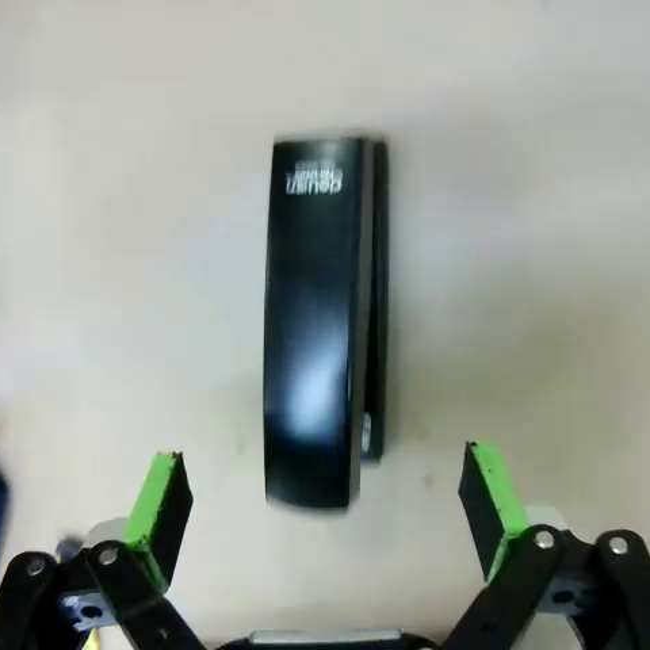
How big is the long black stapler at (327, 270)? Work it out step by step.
Physical span ≈ 11.1 cm
Edge pixels: (322, 510), (330, 137)
Span in pixels = sqrt((330 - 322)^2 + (510 - 137)^2) = 373 px
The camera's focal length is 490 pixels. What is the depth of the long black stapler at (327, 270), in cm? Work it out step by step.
Distance = focal length * physical span / span in pixels = 490 * 11.1 / 373 = 14.6 cm
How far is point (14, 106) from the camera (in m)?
0.204
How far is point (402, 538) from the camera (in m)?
0.199
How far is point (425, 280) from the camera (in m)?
0.168
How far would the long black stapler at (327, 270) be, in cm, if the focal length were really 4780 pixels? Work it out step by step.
Distance = focal length * physical span / span in pixels = 4780 * 11.1 / 373 = 142.2 cm
